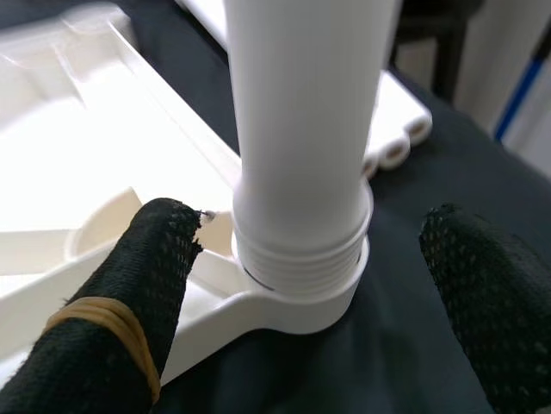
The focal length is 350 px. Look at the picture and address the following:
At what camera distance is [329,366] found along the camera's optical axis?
143mm

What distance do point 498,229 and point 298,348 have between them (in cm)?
10.0

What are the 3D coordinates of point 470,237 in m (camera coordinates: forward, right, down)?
(0.078, 0.044, 0.008)

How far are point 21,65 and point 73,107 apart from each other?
5.2 centimetres

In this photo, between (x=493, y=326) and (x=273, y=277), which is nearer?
(x=493, y=326)

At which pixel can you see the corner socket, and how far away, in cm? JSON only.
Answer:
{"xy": [301, 303], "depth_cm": 13.1}

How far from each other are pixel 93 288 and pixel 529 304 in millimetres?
77

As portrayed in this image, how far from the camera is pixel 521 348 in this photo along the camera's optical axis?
0.204 feet

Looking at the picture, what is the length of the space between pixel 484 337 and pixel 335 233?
0.047 meters

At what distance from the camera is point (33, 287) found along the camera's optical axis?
0.450ft

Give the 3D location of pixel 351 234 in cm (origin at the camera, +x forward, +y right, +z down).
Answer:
(11.0, 2.4, 1.0)

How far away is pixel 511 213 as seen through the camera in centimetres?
19.8

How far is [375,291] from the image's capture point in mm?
165

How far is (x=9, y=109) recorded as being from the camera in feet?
0.869

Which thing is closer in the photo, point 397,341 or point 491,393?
point 491,393

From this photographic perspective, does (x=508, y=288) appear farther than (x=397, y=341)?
No

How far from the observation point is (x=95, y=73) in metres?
0.295

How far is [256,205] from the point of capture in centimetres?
10.3
